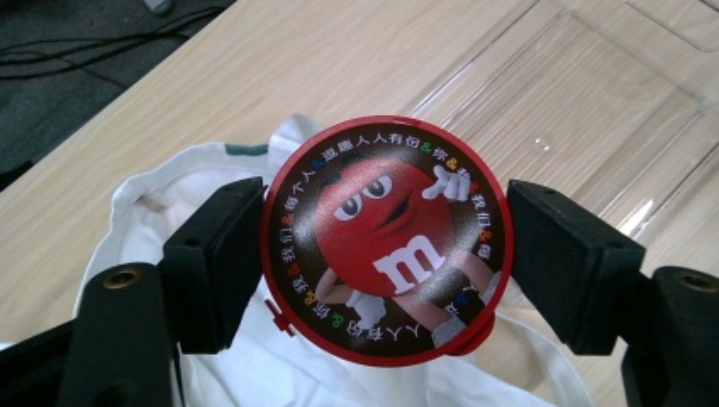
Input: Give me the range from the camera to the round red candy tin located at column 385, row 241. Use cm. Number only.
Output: 8.2
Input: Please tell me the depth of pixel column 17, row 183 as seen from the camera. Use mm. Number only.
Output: 375
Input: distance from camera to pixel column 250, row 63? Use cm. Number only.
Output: 37.9
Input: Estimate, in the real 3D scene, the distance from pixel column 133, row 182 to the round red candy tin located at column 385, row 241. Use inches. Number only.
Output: 9.4
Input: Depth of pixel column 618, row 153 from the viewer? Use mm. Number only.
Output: 318
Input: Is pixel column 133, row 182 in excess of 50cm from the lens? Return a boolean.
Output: False
